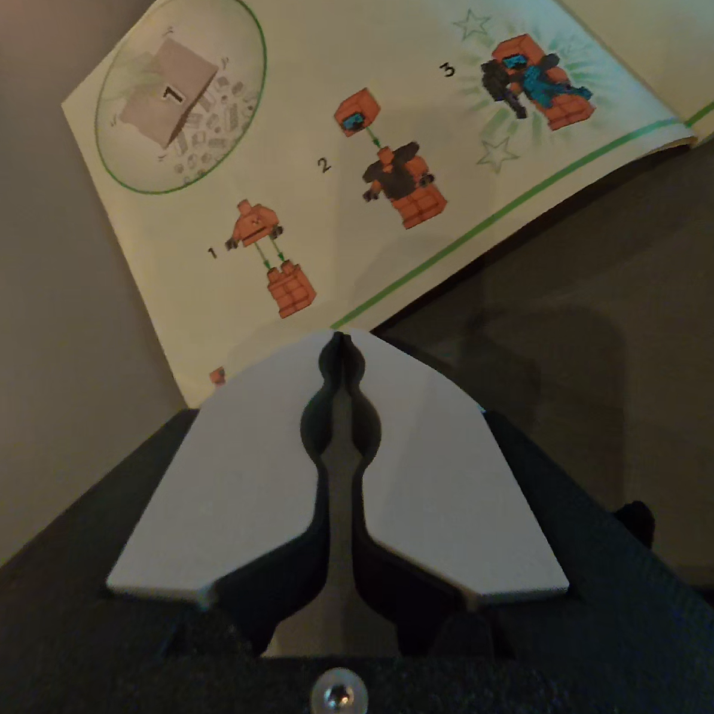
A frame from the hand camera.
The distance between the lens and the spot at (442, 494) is 77 mm.
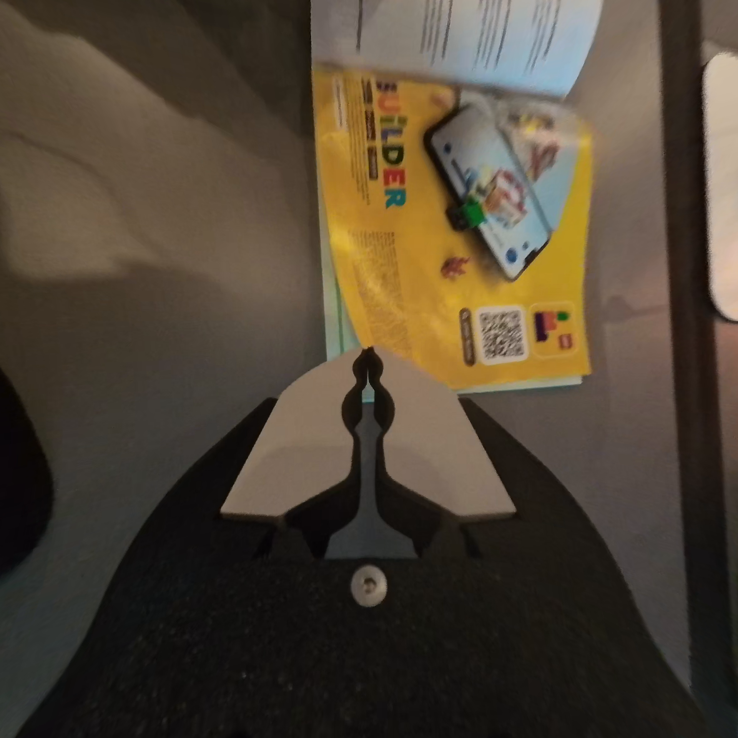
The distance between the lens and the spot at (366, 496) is 181 mm.
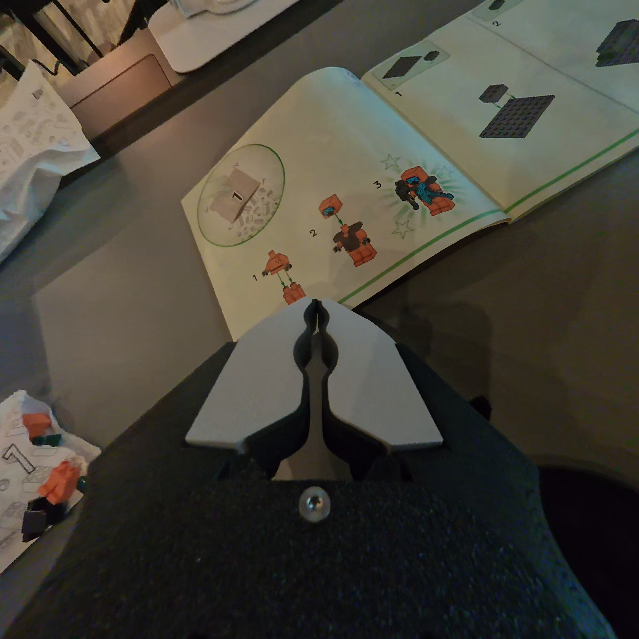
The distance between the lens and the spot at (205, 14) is 320 mm.
